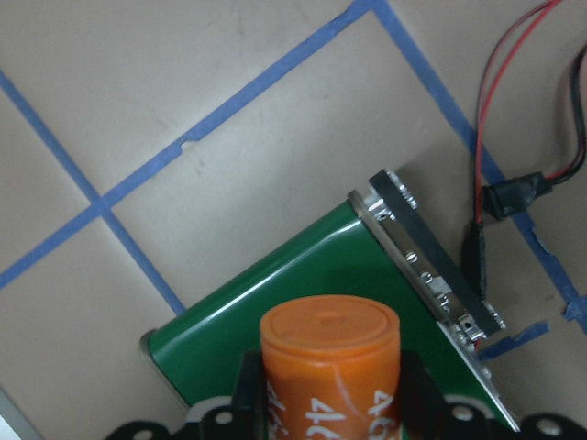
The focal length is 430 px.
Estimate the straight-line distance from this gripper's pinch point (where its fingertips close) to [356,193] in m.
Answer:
0.095

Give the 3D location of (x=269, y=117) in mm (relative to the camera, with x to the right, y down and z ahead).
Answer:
(-18, -69, 281)

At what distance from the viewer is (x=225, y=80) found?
0.280m

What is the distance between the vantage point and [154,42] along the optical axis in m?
0.281

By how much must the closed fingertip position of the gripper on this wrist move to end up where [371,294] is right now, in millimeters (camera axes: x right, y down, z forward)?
(27, -19, 64)

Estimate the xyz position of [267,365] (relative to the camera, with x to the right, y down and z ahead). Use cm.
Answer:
(-0.9, 4.7, 14.0)

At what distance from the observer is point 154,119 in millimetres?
293

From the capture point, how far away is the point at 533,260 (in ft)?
0.911

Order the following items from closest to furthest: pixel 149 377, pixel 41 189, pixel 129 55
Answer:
pixel 129 55
pixel 41 189
pixel 149 377

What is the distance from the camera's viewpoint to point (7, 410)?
0.360 m

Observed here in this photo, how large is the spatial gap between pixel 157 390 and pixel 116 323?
0.065 meters

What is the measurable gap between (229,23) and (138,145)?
0.104 m

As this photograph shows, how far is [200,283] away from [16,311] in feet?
0.530

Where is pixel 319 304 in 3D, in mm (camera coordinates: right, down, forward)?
(9, 31, 159)

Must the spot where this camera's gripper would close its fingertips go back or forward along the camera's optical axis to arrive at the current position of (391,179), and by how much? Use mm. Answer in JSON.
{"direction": "forward", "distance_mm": 52}

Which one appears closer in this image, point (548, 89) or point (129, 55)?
point (548, 89)

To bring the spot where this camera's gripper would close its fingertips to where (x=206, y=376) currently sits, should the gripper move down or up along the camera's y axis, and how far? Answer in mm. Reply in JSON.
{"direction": "down", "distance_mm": 33}

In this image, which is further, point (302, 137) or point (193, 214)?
point (193, 214)

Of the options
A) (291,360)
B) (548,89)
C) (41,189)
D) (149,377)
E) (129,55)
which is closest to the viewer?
(291,360)

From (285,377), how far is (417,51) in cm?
21.3

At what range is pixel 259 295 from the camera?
23.3 cm

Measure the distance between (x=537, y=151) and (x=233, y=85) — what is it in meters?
0.196

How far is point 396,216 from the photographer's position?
0.215 m

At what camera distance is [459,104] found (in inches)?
10.34

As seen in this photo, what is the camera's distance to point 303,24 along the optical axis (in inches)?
10.45

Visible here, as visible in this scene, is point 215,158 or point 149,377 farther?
point 149,377

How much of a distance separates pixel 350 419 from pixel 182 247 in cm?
21.3
